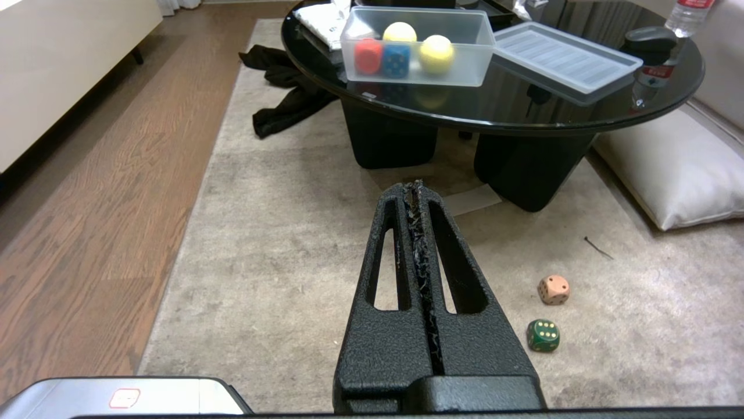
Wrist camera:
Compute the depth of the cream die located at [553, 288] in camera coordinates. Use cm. I'd estimate 79.7 cm.
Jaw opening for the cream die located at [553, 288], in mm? Somewhere near 65 mm.
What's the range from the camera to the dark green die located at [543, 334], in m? 0.716 m from the camera.
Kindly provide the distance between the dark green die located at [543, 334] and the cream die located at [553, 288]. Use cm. The distance is about 12.1 cm.
